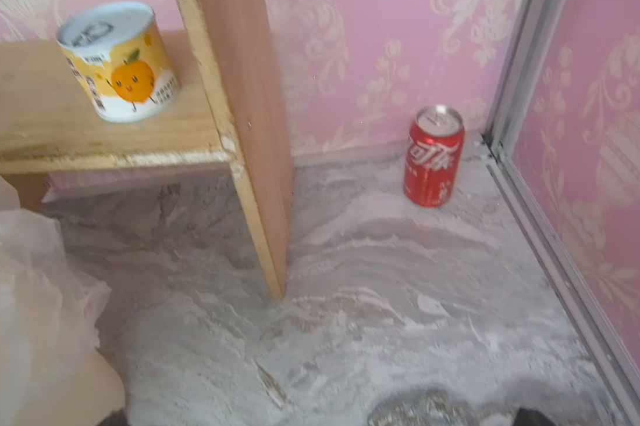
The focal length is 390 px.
**Question:** What's the depth of the yellow-and-white tin in this frame?
a: 2.9 inches
b: 22.5 inches
c: 5.7 inches
d: 11.4 inches
**Answer:** d

**Question:** Is the yellow-and-white tin more than 1 inch in width?
a: Yes
b: No
**Answer:** a

